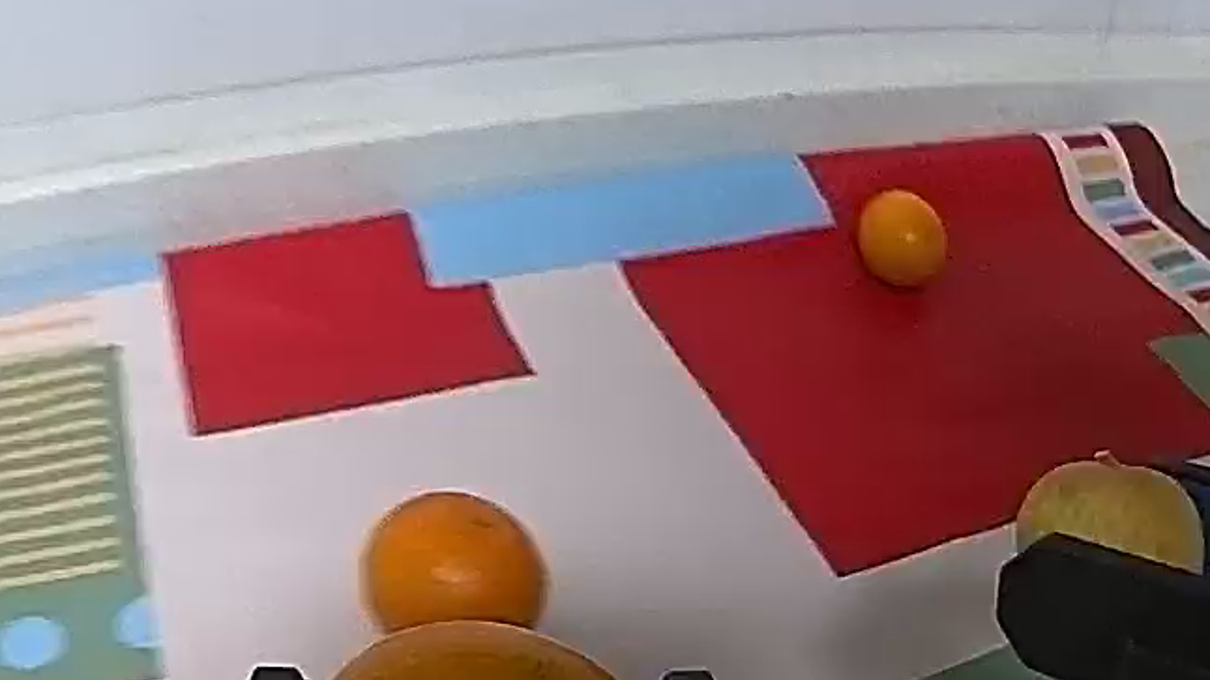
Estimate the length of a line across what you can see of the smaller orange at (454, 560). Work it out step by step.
Real size ≈ 4.1 cm
Opposite edges: (359, 566), (542, 556)
Size in pixels = √((542 − 359)² + (566 − 556)²) = 183 px
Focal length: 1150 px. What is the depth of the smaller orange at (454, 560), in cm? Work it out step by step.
Distance = focal length × real size / size in pixels = 1150 × 4.1 / 183 = 25.8 cm
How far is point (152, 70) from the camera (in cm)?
36.2
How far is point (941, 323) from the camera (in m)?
0.378
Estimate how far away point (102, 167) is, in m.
0.369
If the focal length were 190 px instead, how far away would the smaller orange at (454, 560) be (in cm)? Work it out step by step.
Distance = focal length × real size / size in pixels = 190 × 4.1 / 183 = 4.3 cm
